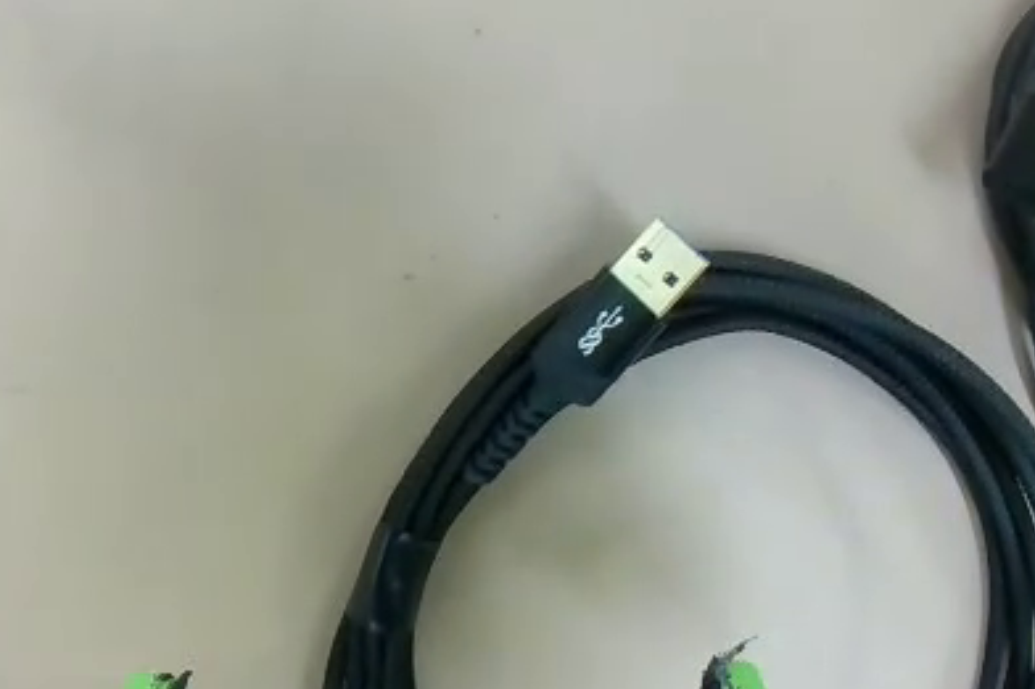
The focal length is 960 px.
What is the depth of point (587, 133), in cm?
18.0
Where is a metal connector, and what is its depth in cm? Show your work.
Pixel: (661, 265)
Opposite edges: (633, 295), (685, 242)
Size in pixels = √((685 - 633)² + (295 - 242)²) = 74 px
Physical size ≈ 1.3 cm
Depth = focal length · physical size / size in pixels = 960 · 1.3 / 74 = 16.9 cm
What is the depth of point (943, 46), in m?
0.17
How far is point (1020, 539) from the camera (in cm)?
17.8
